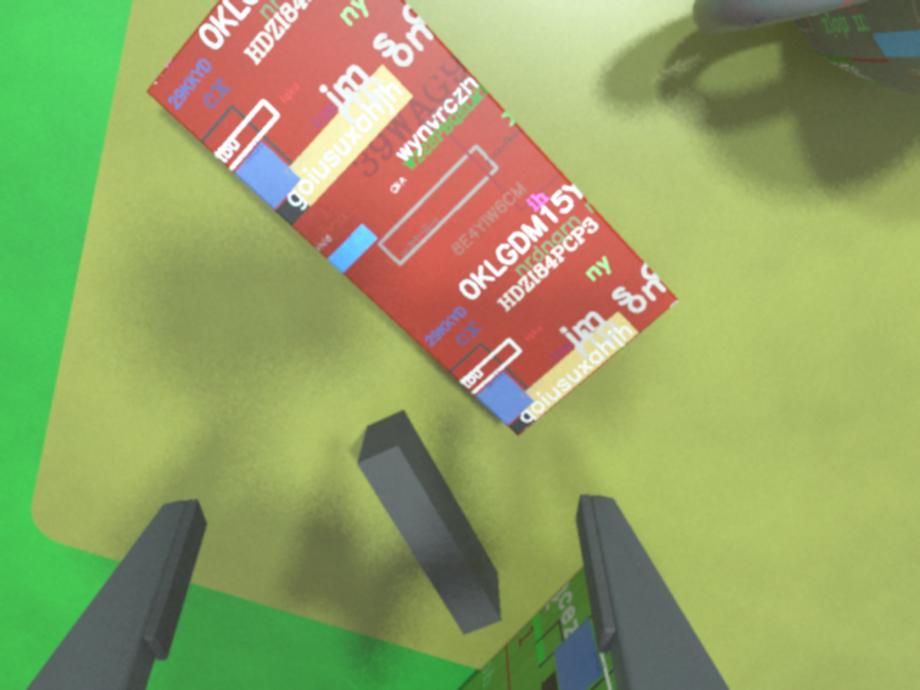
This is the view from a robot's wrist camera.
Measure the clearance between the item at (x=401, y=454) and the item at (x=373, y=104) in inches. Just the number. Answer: 1
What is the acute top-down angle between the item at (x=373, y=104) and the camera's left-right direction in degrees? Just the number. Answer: 45
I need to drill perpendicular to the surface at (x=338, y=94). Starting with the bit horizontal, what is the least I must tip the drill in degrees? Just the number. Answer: 90
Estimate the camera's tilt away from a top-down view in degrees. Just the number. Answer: 21
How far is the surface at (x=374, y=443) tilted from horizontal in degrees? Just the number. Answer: 90
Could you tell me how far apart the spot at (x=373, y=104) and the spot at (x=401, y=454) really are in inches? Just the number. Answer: 4
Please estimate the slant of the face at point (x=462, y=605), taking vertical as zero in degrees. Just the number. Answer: 90
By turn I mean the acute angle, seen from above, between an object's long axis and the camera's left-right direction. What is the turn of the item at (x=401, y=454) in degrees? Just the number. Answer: 64
